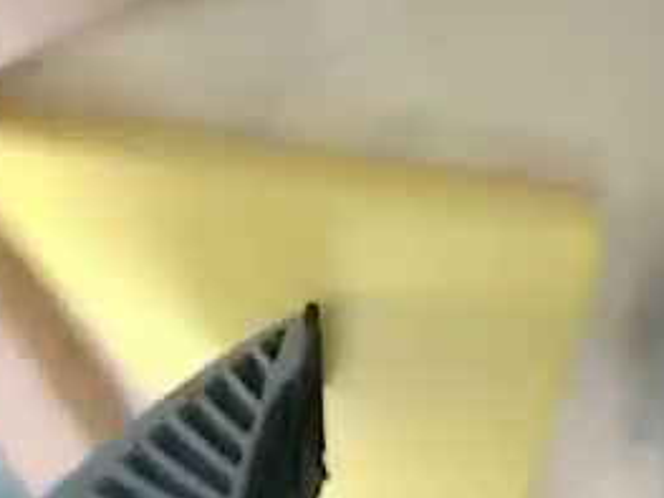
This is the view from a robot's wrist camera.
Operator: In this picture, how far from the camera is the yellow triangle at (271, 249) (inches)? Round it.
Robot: The yellow triangle at (271, 249) sits about 5 in away.
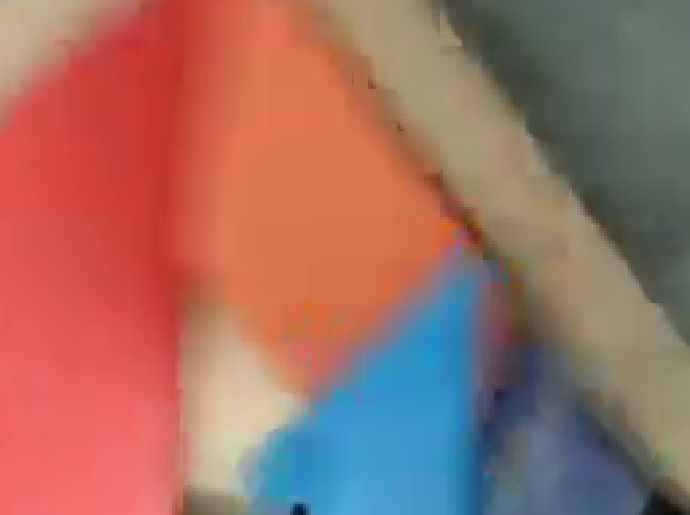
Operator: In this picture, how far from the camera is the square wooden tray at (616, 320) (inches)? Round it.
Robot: The square wooden tray at (616, 320) sits about 5 in away.
